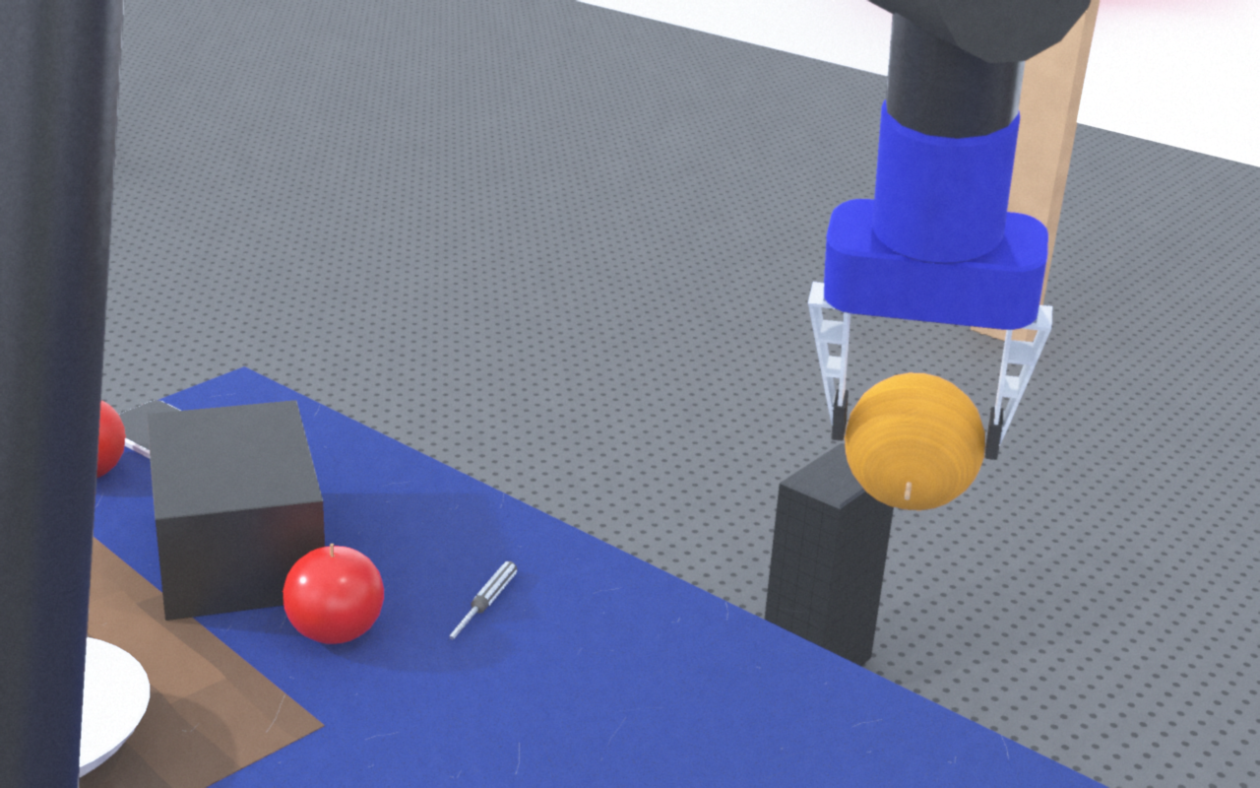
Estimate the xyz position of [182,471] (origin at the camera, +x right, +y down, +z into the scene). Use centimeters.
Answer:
(-34.4, 5.9, 119.5)

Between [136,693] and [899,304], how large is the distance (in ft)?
2.050

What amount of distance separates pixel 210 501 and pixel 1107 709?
1651 mm

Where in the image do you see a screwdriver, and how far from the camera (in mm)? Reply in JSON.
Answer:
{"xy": [488, 593], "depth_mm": 1209}

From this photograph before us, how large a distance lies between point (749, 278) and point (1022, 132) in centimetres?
77.5

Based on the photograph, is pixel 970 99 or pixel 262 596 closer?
pixel 970 99

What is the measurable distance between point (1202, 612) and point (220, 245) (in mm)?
2440

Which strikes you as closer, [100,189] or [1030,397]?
[100,189]

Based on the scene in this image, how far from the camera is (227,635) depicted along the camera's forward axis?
116.3 cm

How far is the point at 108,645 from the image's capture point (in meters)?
1.081

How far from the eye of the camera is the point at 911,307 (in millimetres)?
698

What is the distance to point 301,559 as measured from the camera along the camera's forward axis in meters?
1.148

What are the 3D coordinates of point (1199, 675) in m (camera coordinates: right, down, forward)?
(0.904, 0.446, 2.463)

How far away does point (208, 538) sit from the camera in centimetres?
115.2

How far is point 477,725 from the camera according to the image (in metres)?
1.086

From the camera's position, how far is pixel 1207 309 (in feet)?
12.478

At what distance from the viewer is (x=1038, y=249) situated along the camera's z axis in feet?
2.245

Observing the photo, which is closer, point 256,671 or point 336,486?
point 256,671
